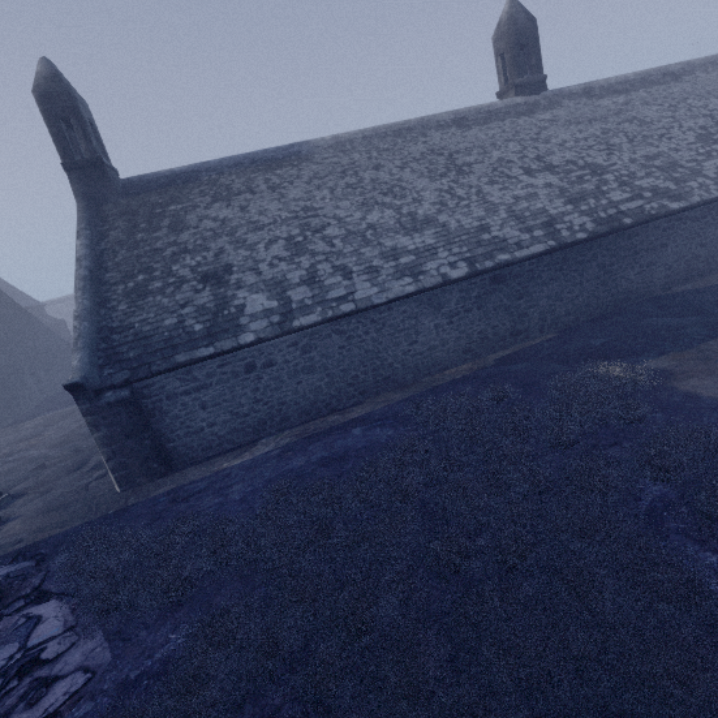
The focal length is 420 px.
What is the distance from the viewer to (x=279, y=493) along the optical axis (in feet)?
29.3

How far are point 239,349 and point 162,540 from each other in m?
5.37

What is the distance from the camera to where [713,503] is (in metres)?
5.49

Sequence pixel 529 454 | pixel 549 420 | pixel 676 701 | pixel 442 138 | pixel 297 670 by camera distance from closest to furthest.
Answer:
pixel 676 701, pixel 297 670, pixel 529 454, pixel 549 420, pixel 442 138

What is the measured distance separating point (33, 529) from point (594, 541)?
12810mm

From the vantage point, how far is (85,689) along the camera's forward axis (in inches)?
222

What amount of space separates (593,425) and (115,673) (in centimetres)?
901

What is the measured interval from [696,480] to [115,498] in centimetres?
1279

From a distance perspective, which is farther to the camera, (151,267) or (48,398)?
(48,398)

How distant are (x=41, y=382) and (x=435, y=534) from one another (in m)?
35.2

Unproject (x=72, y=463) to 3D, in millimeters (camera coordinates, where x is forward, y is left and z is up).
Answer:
(15136, 10217, -3734)

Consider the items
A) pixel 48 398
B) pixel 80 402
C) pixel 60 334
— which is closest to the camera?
pixel 80 402

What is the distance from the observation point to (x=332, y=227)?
14.4 m

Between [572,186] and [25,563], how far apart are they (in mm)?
19690

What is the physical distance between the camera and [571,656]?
12.9ft

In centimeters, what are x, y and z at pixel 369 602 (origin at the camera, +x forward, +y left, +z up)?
(543, -14, -321)

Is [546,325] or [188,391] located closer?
[188,391]

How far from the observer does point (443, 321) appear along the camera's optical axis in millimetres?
13446

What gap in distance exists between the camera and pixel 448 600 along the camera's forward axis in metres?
5.26

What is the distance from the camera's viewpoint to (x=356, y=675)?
14.5 ft

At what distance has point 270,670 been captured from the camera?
202 inches

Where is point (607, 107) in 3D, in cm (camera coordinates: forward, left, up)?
(1927, -1160, 1169)

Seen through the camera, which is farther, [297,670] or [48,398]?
[48,398]
